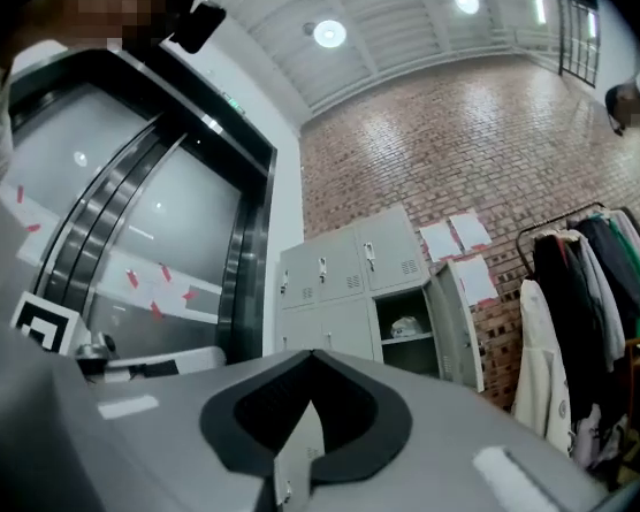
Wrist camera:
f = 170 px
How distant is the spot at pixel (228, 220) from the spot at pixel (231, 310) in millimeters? 688 millimeters
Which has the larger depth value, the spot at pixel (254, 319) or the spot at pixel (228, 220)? the spot at pixel (228, 220)
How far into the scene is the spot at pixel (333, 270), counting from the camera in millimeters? 976 millimeters
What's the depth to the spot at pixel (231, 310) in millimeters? 1009 millimeters
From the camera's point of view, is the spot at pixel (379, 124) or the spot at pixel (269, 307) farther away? the spot at pixel (379, 124)
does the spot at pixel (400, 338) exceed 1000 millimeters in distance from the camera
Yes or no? no
